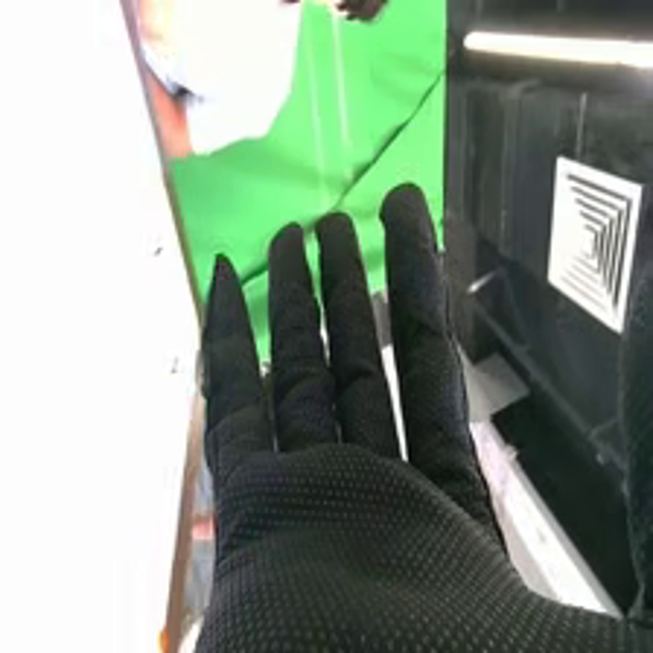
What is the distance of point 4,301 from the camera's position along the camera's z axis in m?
0.166

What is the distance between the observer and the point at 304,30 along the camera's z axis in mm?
1378

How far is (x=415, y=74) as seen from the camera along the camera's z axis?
154.8 centimetres

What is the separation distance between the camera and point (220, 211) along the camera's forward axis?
145.6cm

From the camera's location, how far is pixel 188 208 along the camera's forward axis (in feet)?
4.631

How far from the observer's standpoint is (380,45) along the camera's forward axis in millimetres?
1478

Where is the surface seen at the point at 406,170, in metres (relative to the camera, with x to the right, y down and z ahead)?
(0.387, -0.436, 1.661)

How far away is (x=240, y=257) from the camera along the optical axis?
1.527m

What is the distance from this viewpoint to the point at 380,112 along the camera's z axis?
1544mm

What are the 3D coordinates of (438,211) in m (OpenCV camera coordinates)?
(0.589, -0.343, 1.782)

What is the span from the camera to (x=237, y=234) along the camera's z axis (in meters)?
1.499
